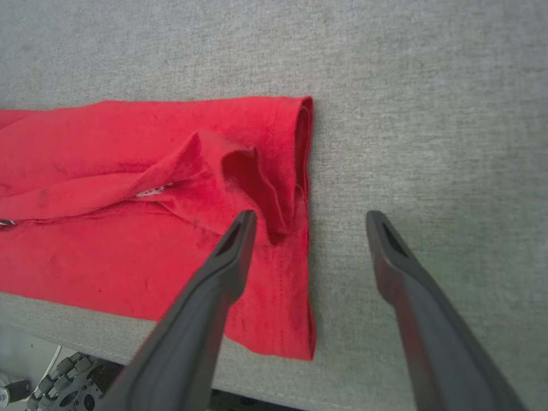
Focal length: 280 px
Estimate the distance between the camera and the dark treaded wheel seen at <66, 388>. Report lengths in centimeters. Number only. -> 46.5
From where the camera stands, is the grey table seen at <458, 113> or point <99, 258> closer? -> grey table seen at <458, 113>
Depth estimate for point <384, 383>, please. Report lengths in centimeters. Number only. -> 12.2
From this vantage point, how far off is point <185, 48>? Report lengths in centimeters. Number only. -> 17.6
